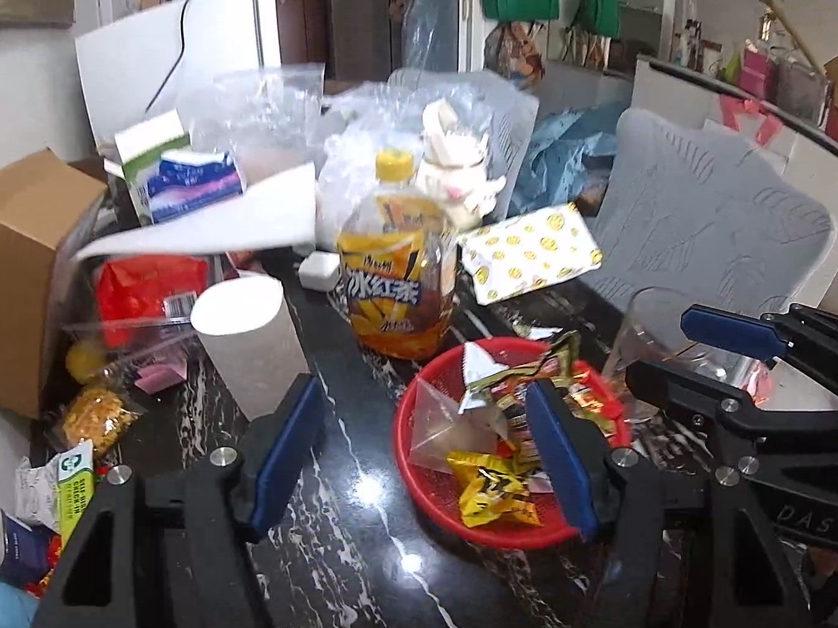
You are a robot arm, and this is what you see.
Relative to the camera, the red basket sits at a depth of 9.1 in.
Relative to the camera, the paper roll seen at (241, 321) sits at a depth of 9.6 in.
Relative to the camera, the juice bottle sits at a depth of 11.5 in.
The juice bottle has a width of 3.9 in.
